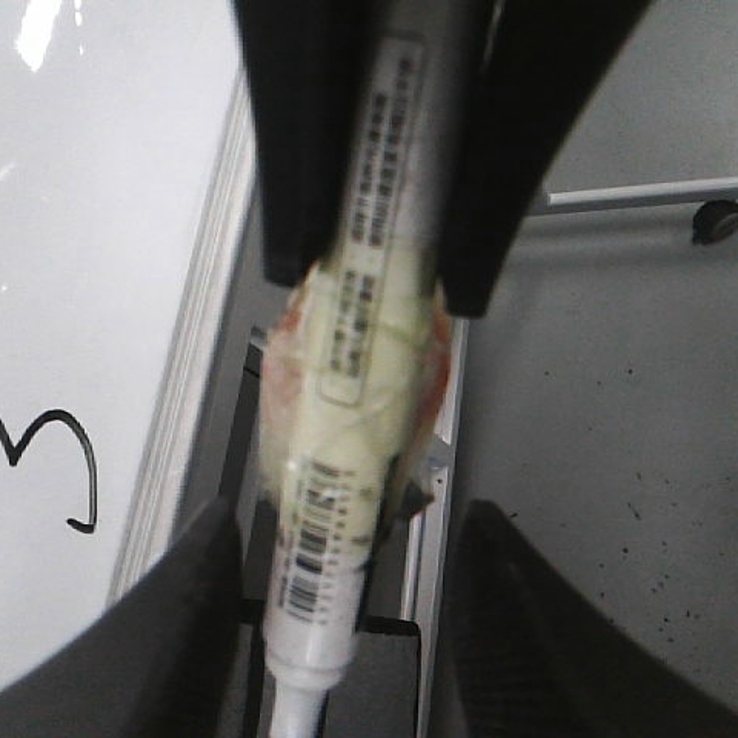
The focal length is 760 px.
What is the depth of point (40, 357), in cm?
28.4
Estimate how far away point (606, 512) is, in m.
1.008
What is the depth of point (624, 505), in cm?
100.3
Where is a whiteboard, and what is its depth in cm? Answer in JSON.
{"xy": [37, 137], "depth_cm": 29.9}
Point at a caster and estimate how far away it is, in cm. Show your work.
Pixel: (718, 219)
Edges: (719, 200), (719, 240)
Span in the image = 240 - 200 = 40 px
True span ~ 5.6 cm
Distance from the camera = focal length * true span / span in the image = 760 * 5.6 / 40 = 106.4 cm
